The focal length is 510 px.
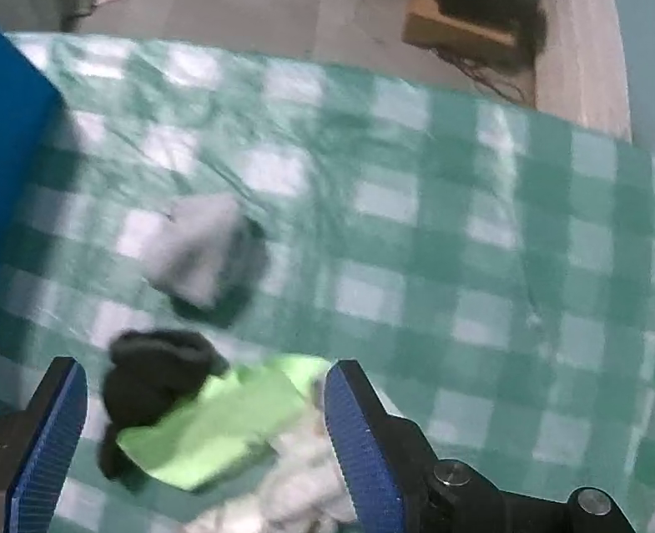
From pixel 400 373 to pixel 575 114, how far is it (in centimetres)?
76.8

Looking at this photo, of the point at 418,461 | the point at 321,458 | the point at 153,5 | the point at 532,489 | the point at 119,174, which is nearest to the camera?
the point at 418,461

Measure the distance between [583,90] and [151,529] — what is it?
0.915 m

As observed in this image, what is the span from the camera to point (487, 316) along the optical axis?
30.1 cm

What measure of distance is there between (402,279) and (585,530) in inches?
9.34

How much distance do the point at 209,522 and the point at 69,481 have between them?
0.347 feet

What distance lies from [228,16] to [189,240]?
3.452ft

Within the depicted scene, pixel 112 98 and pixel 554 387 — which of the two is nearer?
pixel 554 387

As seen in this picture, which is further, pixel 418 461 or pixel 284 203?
pixel 284 203

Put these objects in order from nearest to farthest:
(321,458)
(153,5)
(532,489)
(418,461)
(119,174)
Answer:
1. (418,461)
2. (321,458)
3. (532,489)
4. (119,174)
5. (153,5)

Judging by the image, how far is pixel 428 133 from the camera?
0.319 m

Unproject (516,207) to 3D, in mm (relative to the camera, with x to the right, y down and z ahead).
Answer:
(122, -35, 311)

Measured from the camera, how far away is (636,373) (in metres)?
0.293

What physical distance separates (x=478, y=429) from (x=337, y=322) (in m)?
0.109

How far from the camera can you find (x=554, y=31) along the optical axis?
3.135 ft

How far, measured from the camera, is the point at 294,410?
27.3 cm

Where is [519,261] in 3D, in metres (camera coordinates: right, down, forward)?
(0.121, -0.002, 0.306)

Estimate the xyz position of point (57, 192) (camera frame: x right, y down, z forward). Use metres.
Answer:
(-0.180, -0.050, 0.312)

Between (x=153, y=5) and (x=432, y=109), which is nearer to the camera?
(x=432, y=109)

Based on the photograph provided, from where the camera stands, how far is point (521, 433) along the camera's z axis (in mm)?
288

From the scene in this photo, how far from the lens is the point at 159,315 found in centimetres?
29.9

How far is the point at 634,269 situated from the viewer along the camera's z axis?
0.304m

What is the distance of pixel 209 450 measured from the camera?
0.875 ft
